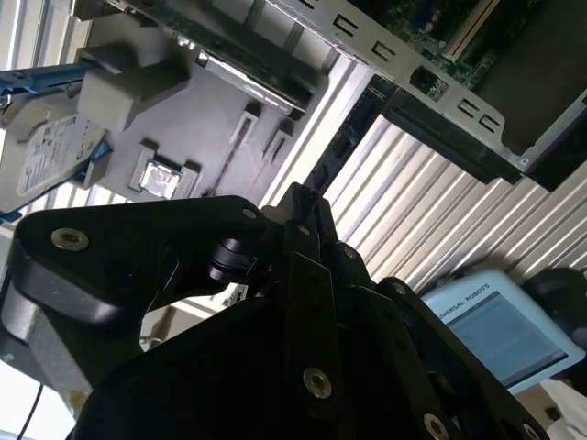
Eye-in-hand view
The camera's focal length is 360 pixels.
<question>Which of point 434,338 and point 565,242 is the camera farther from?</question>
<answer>point 565,242</answer>
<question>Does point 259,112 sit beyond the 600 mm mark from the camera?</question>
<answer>no</answer>
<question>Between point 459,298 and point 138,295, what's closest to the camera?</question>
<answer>point 138,295</answer>
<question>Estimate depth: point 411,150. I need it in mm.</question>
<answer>373 mm</answer>
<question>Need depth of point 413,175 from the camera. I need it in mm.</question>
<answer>386 mm</answer>
